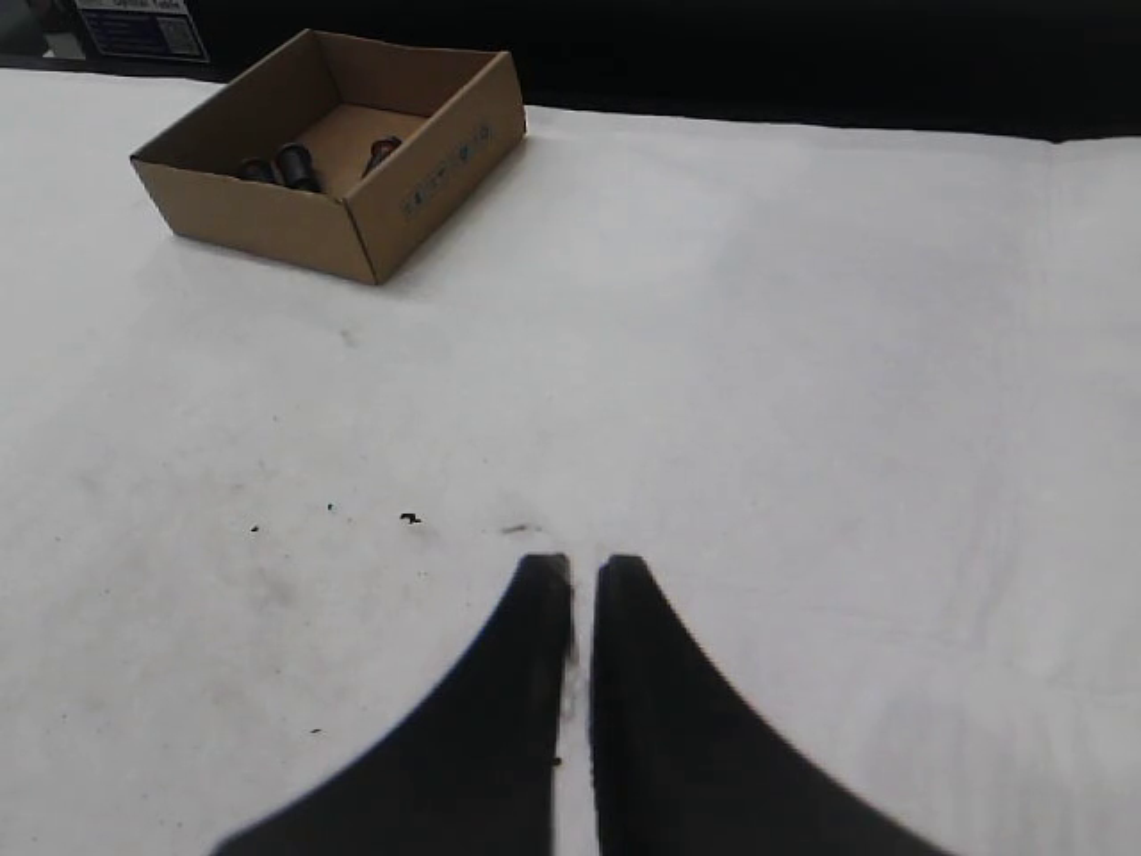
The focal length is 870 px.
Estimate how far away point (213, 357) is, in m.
0.43
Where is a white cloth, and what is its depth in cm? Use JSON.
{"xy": [817, 370], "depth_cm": 36.2}
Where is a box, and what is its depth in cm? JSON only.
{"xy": [334, 93], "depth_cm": 57.6}
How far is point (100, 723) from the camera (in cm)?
30.3
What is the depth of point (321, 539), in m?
0.34
